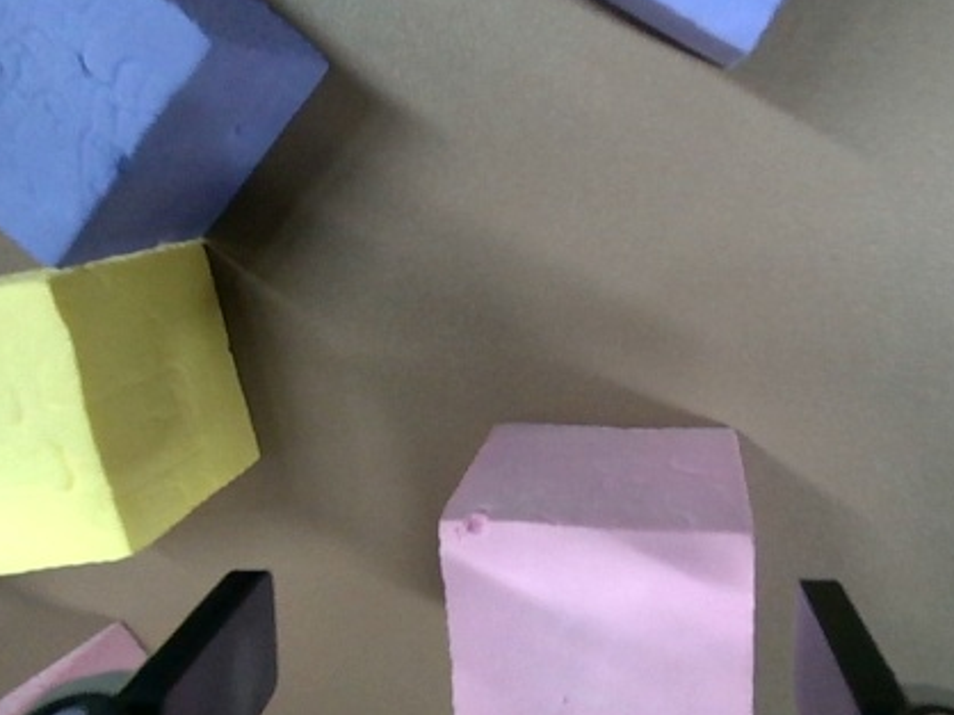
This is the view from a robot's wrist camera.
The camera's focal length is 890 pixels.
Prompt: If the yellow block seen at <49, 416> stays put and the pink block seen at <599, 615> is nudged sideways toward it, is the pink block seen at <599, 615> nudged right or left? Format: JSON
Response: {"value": "left"}

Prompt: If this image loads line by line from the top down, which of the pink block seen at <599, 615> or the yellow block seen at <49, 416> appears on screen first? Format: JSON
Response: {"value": "the yellow block"}

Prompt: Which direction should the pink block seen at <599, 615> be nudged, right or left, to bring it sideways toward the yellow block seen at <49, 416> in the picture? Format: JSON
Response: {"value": "left"}

